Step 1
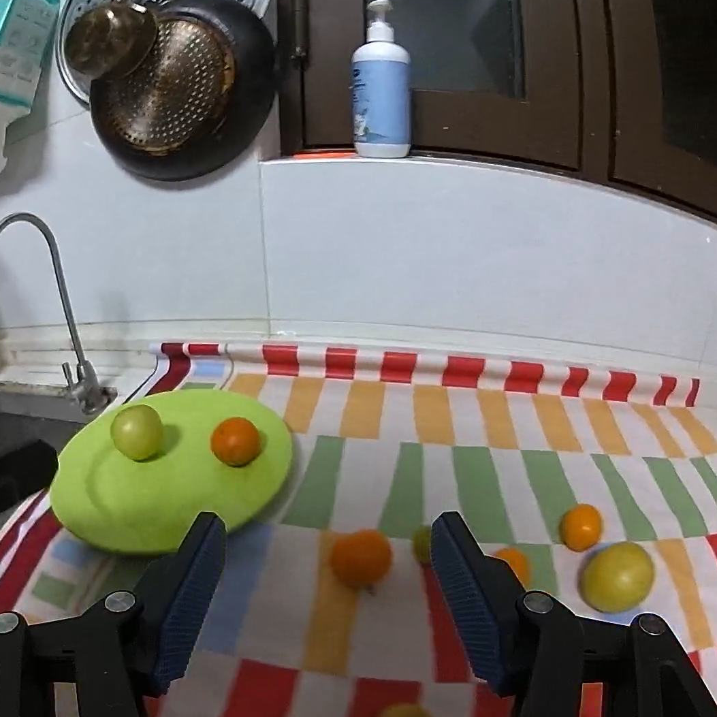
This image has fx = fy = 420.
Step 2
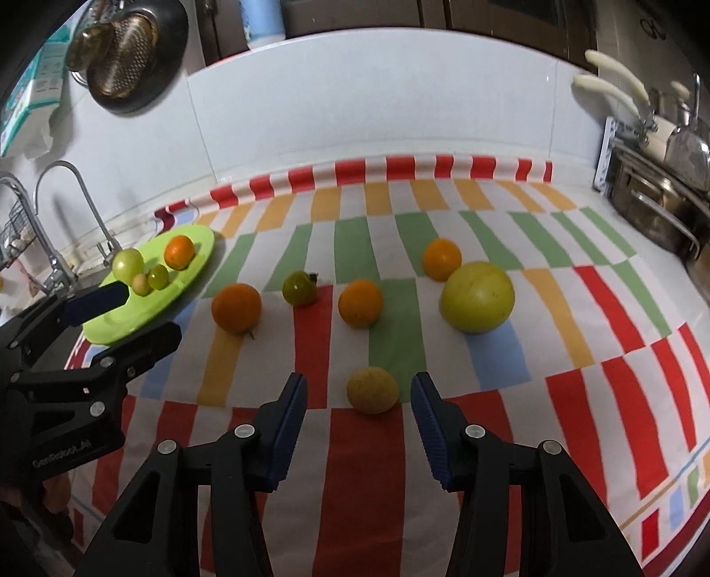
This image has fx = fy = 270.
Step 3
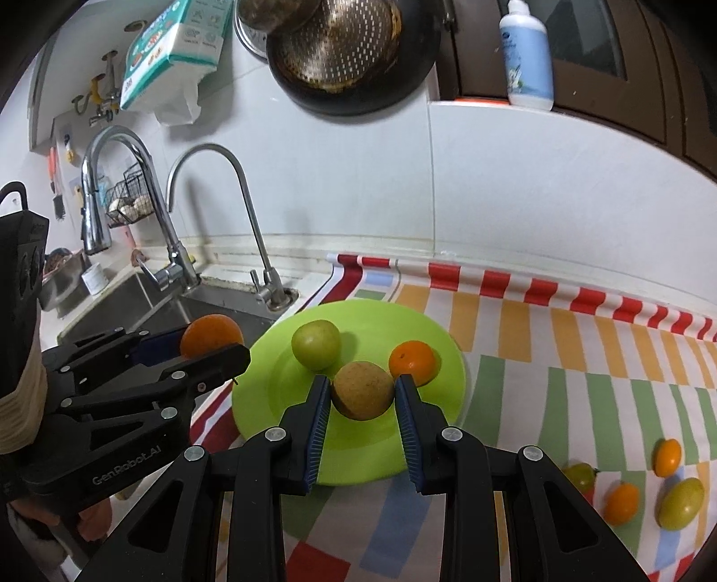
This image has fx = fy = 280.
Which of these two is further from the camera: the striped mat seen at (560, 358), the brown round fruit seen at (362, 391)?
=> the striped mat
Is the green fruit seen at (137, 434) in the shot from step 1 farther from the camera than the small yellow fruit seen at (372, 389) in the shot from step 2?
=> yes
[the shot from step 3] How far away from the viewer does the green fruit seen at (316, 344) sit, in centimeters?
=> ~25.3 centimetres
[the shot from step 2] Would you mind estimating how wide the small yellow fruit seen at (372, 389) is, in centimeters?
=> ~2.9 centimetres
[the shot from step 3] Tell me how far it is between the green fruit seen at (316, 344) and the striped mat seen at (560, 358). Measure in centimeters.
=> ~26.2 centimetres
